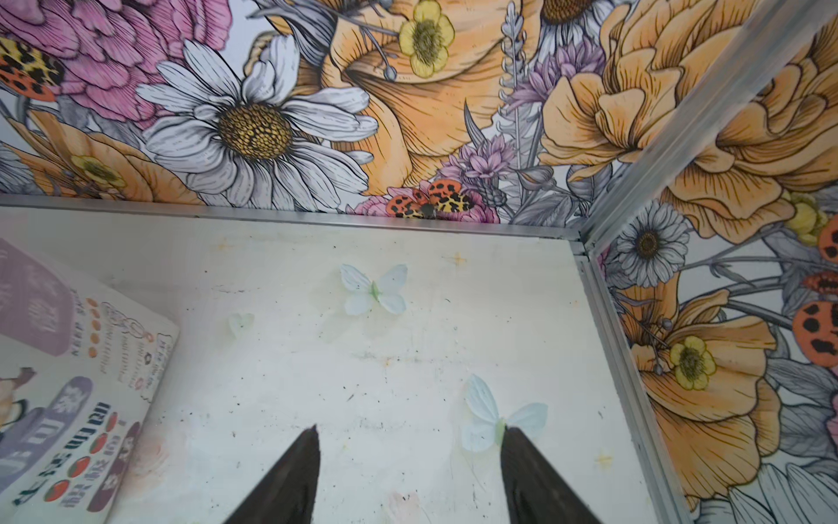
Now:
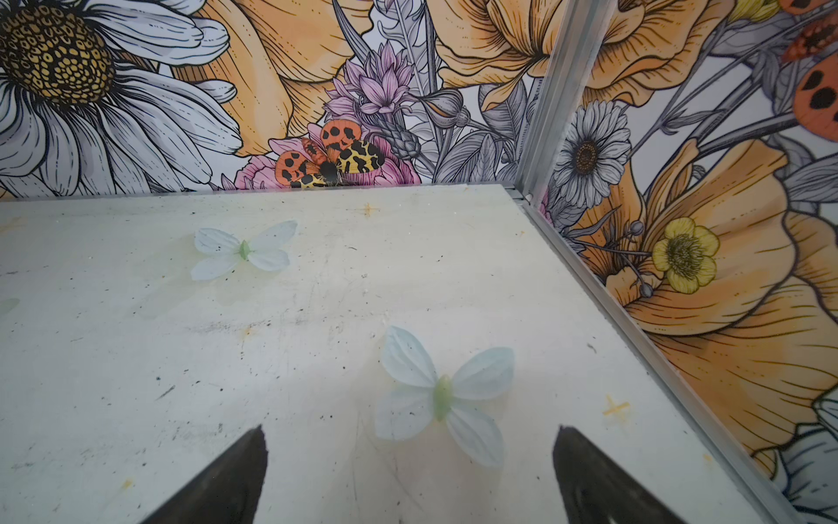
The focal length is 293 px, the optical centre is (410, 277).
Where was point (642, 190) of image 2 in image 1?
[680, 301]
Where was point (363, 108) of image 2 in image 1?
[467, 173]
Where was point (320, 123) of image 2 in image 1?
[430, 180]
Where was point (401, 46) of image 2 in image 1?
[511, 137]
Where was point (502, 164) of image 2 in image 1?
[574, 216]
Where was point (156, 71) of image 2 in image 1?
[320, 143]
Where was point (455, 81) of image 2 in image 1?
[551, 161]
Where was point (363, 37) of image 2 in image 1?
[481, 130]
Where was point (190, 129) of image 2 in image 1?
[333, 178]
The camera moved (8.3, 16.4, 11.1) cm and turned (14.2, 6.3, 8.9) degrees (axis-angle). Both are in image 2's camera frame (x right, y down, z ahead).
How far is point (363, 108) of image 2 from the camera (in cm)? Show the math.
Match in image 1: (467, 173)
Lens distortion: small, but non-square pixels can throw off triangulation
Depth ≈ 38.0 cm
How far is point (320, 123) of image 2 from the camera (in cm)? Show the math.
Match in image 1: (430, 180)
Lens distortion: small, but non-square pixels can throw off triangulation
Depth ≈ 38.3 cm
